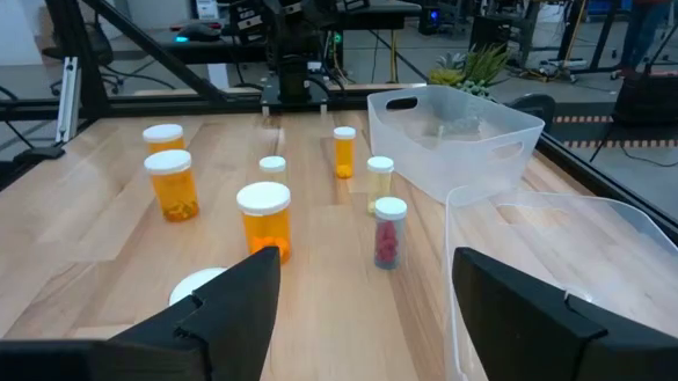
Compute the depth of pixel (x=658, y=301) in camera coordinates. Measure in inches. 11.8in
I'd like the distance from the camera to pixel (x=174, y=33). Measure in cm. 107.9cm
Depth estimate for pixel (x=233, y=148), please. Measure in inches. 22.0in
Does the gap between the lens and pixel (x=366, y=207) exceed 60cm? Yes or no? no
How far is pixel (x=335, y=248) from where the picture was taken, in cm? 35.8cm
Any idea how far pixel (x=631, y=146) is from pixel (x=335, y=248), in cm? 328.5cm
